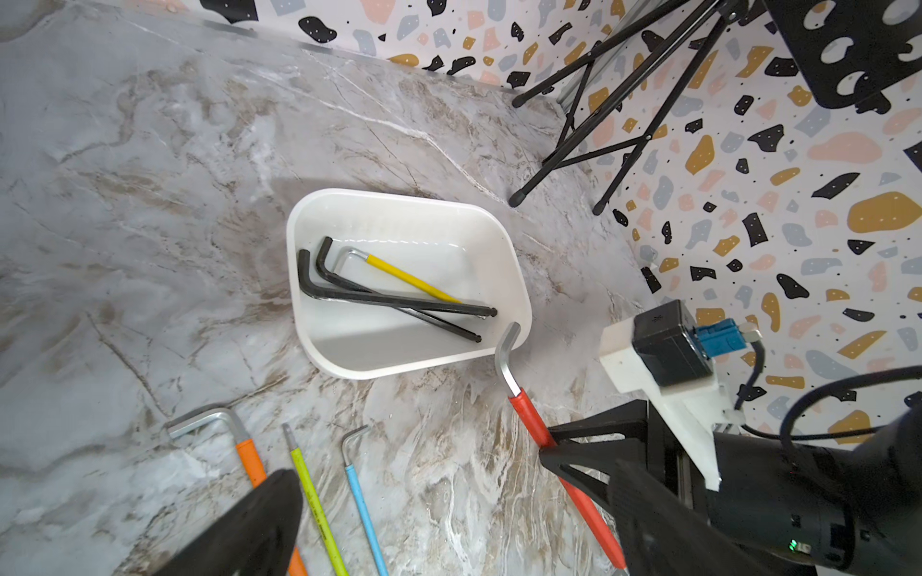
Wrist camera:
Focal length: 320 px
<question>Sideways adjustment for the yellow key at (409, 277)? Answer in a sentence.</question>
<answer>The side offset from the fingertips to the yellow key at (409, 277) works out to 5.2 cm to the left.</answer>
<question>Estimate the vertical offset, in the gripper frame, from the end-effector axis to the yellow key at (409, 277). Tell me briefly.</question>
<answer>The gripper should go 5.5 cm down.</answer>
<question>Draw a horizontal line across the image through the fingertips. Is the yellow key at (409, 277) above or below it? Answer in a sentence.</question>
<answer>In the image, the yellow key at (409, 277) is above the fingertips.</answer>
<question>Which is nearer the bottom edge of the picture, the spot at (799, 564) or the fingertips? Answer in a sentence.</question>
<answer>The spot at (799, 564) is nearer the bottom of the picture than the fingertips.</answer>
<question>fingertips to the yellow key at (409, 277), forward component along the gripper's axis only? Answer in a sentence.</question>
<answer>Ignoring sideways offset, the yellow key at (409, 277) is ahead of the fingertips along the tool axis by 27.2 cm.</answer>
